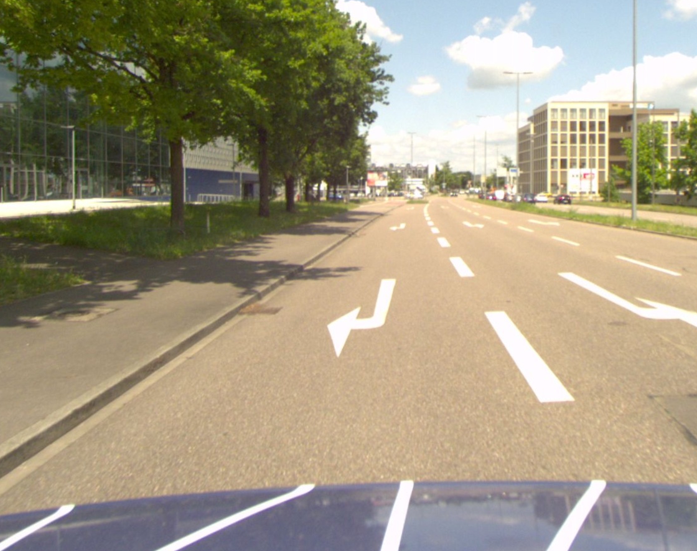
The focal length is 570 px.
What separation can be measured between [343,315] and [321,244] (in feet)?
34.1

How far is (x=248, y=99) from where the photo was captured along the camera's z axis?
16.8 m

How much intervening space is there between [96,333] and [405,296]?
4.48 metres

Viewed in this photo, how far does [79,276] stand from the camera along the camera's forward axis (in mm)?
11377

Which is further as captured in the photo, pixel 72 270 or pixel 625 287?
pixel 72 270

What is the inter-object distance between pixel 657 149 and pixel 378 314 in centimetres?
6762

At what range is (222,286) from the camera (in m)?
10.4

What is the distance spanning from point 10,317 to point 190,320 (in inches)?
89.9

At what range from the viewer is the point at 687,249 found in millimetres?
14205

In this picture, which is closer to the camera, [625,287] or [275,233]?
[625,287]

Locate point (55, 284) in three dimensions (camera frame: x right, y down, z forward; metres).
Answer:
(-4.81, 0.07, 10.17)

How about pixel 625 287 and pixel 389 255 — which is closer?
pixel 625 287

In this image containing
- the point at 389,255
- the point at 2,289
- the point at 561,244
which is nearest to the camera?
the point at 2,289

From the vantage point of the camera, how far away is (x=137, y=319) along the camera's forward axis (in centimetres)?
793

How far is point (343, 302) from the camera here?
360 inches

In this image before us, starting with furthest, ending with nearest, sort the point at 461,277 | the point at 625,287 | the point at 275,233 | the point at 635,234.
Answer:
the point at 275,233
the point at 635,234
the point at 461,277
the point at 625,287

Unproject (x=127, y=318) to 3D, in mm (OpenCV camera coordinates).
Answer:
(-2844, 510, 7997)

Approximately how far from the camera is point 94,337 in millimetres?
6931

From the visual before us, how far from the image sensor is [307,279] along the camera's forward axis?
11.9m

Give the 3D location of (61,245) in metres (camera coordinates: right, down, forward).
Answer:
(-7.01, -0.85, 14.99)

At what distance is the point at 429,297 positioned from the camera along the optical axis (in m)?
9.07

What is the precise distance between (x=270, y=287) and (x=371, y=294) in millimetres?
1843

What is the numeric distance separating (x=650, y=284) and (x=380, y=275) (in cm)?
515
